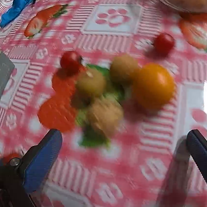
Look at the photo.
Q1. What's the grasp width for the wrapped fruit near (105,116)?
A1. Approximately 2.7 centimeters

